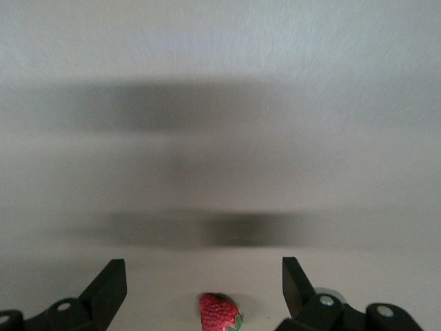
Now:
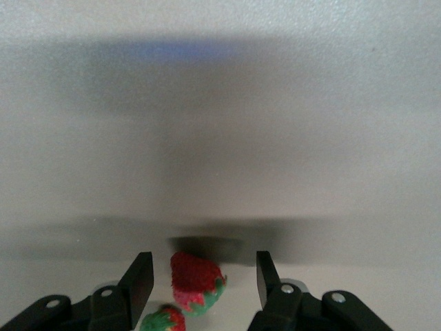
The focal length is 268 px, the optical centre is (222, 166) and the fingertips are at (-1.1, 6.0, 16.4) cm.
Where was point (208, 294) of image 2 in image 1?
[230, 327]
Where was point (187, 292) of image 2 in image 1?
[214, 328]
